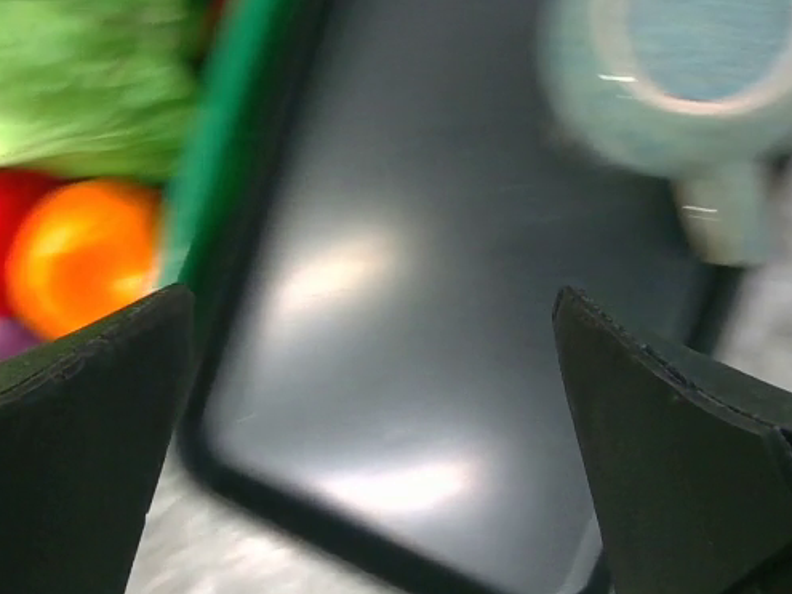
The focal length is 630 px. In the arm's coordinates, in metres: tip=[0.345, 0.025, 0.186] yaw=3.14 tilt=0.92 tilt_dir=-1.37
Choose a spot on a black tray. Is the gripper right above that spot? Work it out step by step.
Black tray: at (380, 407)
Going straight down, the gripper lands at: (476, 268)
Error right in the picture ≈ -0.050 m
Error up in the picture ≈ -0.073 m
Picture right, in the arm's axes = (cos(yaw), sin(yaw)) = (cos(3.14), sin(3.14)) = (-1.000, 0.002)
Picture up, in the arm's axes = (-sin(yaw), cos(yaw)) = (-0.002, -1.000)
Move = error right × picture right + error up × picture up = -0.050 × (-1.000, 0.002) + (-0.073) × (-0.002, -1.000) = (0.050, 0.073) m
New position = tip + move = (0.345, 0.025) + (0.050, 0.073) = (0.395, 0.098) m
Distance to move = √(0.050² + 0.073²) = 0.088 m
Lined up (within 0.02 m)? 0.088 ≥ 0.02, so no
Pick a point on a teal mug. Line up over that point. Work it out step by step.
Teal mug: at (696, 39)
Going straight down, the gripper lands at: (476, 268)
Error right in the picture ≈ 0.089 m
Error up in the picture ≈ 0.084 m
Picture right, in the arm's axes = (cos(yaw), sin(yaw)) = (cos(3.14), sin(3.14)) = (-1.000, 0.002)
Picture up, in the arm's axes = (-sin(yaw), cos(yaw)) = (-0.002, -1.000)
Move = error right × picture right + error up × picture up = 0.089 × (-1.000, 0.002) + 0.084 × (-0.002, -1.000) = (-0.089, -0.084) m
New position = tip + move = (0.345, 0.025) + (-0.089, -0.084) = (0.256, -0.059) m
Distance to move = √((-0.089)² + (-0.084)²) = 0.122 m
Lined up already (within 0.02 m)? 0.122 ≥ 0.02, so no
